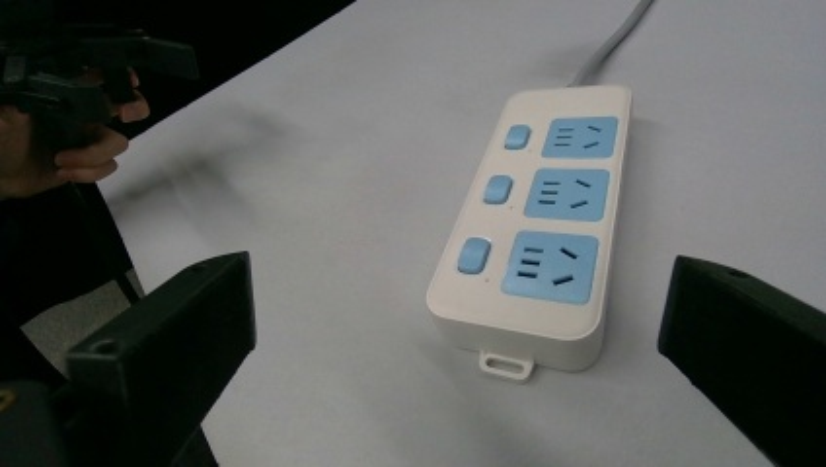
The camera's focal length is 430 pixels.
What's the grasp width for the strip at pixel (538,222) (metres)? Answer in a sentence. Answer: I'd put it at 0.070 m.
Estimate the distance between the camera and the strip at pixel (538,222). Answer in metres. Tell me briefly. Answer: Depth: 0.189 m.
